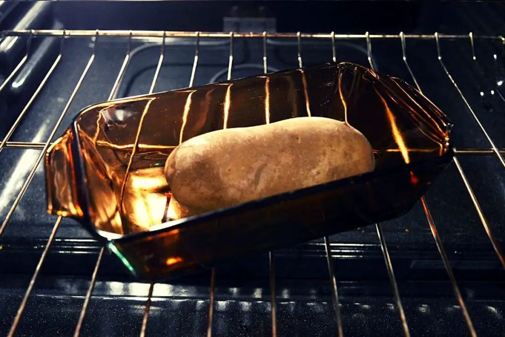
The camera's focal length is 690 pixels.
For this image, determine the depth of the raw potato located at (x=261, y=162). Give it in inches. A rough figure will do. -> 17
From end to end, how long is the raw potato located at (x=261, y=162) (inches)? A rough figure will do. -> 5
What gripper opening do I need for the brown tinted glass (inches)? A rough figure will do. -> 4
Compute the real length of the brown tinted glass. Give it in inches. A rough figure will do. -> 10
